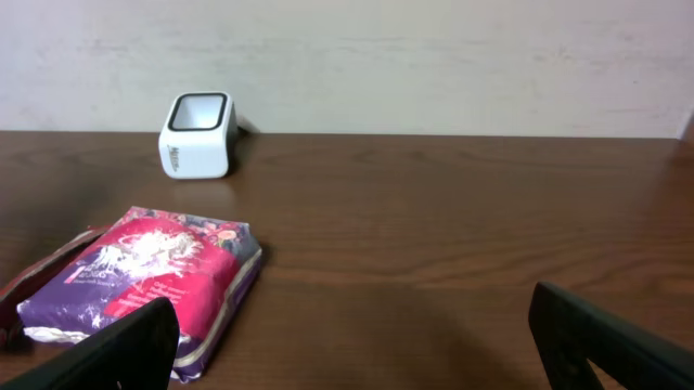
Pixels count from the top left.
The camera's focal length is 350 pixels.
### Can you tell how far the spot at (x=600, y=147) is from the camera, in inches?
22.2 inches

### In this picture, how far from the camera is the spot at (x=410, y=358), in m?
0.259 meters

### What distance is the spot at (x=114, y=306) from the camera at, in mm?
228 millimeters

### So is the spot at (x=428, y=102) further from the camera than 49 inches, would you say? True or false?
False

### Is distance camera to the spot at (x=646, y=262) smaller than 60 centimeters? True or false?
True

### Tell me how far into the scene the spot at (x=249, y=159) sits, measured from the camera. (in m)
0.526 meters

